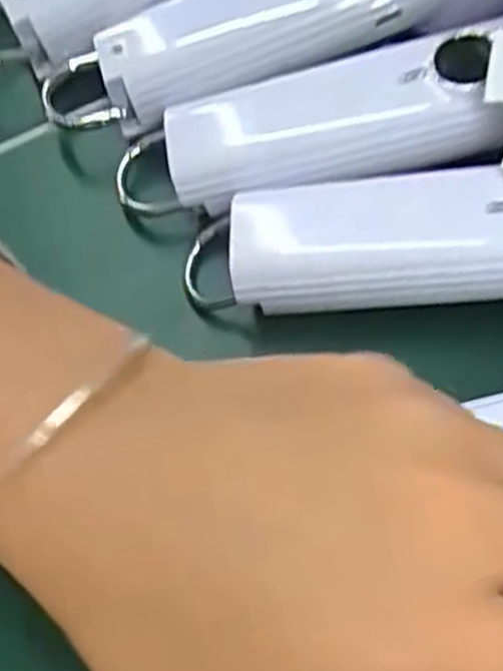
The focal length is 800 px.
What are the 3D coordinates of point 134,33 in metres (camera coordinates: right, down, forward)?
(-0.040, -0.102, 0.295)

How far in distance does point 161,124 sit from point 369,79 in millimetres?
71

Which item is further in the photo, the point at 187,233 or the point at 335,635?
the point at 187,233

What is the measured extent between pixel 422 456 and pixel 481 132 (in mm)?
139

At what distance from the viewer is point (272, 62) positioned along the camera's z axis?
27.8 centimetres

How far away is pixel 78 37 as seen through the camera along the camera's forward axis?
0.296 m

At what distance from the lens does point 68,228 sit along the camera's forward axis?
32.5cm

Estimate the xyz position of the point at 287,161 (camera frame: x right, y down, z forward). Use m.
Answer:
(0.012, -0.054, 0.267)

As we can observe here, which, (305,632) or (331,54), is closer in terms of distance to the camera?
(305,632)

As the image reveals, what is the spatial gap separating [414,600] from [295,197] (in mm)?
157

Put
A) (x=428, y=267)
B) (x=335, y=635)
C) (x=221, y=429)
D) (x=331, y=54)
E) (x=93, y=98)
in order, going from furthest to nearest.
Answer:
(x=93, y=98) → (x=331, y=54) → (x=428, y=267) → (x=221, y=429) → (x=335, y=635)

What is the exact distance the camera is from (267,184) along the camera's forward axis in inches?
10.51

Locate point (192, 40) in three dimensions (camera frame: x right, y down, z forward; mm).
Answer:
(-19, -96, 285)

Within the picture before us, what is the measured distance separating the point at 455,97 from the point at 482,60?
0.041ft

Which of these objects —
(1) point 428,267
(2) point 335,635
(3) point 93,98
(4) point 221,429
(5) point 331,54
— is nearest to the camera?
(2) point 335,635

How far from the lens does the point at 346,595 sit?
0.442 ft

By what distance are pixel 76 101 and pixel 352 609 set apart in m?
0.229

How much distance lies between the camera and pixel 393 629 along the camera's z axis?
13.2 cm

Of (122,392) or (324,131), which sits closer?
(122,392)

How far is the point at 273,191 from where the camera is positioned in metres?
0.266

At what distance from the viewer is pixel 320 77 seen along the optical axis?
10.92 inches

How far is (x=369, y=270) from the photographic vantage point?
24.8cm

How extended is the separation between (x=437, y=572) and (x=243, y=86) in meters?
0.194
